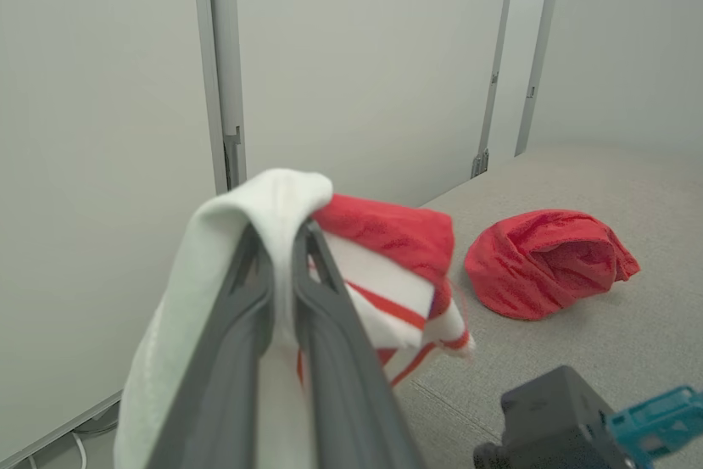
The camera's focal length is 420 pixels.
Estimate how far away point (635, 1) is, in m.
1.072
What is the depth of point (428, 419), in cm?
40.6
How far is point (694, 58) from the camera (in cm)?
99.9
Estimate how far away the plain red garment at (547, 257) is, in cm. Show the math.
Physical size ≈ 11.2 cm
Edge pixels: (528, 212), (568, 306)
Size in the image = √((568 - 528)² + (306 - 212)²) = 102 px
Distance = focal length × physical size / size in the image = 420 × 11.2 / 102 = 46.1 cm
